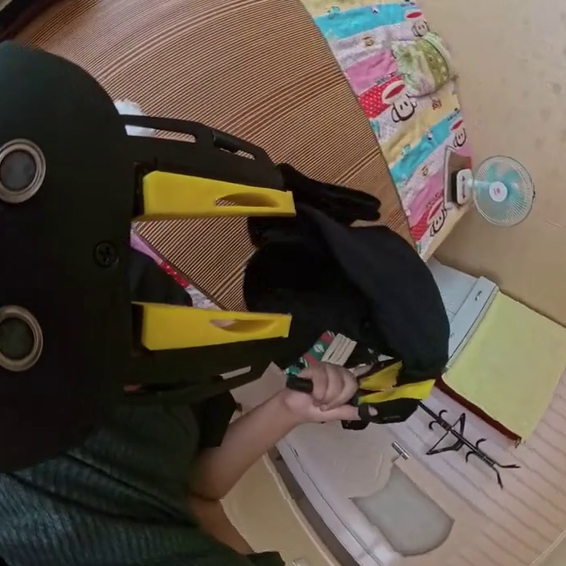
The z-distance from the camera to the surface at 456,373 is 1.6 m.
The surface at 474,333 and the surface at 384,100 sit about 2.0 m from each other.
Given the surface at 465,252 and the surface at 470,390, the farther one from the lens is the surface at 465,252.
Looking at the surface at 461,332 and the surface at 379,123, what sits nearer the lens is the surface at 379,123.
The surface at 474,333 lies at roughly 1.6 m from the camera.
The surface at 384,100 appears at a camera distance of 0.7 m.
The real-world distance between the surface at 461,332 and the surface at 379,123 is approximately 1.8 m.
